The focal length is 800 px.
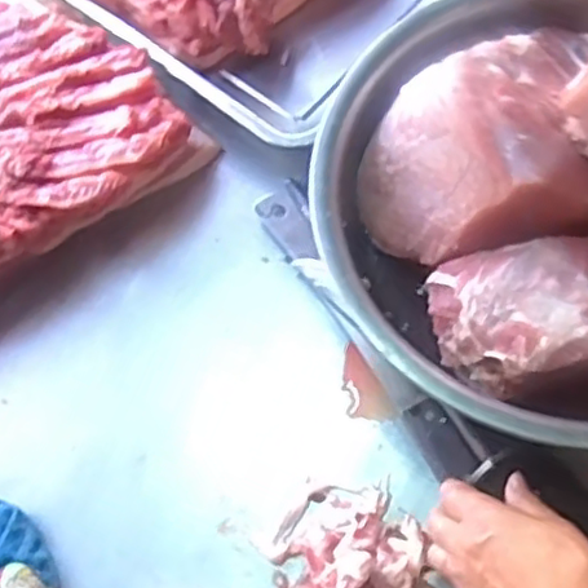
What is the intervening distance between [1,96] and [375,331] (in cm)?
40.2

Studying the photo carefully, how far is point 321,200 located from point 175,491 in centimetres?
24.8

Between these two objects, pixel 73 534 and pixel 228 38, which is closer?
pixel 73 534

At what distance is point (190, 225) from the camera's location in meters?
0.712

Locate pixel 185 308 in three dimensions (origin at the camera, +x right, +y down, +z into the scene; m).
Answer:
(-0.090, 0.011, 0.678)

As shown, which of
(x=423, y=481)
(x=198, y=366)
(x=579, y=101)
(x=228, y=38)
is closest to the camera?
(x=579, y=101)

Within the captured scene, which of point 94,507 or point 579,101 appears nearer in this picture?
point 579,101

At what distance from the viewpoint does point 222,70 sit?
2.511 ft

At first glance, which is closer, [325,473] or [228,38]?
[325,473]

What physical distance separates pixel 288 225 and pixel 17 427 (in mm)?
270

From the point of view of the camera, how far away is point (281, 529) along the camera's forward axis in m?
0.598

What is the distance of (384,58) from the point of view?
591mm

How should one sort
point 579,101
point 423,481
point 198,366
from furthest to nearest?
point 198,366 > point 423,481 > point 579,101

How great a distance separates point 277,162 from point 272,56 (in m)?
0.115

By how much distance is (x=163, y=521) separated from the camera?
0.611 metres

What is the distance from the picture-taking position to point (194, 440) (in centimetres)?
63.6

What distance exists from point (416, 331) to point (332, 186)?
128 mm

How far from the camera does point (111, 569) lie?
602 millimetres

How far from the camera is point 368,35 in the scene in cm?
86.0

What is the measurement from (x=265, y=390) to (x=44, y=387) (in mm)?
177

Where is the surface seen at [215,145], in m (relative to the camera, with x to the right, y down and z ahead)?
(-0.071, -0.136, 0.729)

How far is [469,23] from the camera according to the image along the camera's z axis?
0.610m

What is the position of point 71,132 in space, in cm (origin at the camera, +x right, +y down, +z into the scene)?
(-18.8, -13.8, 68.7)
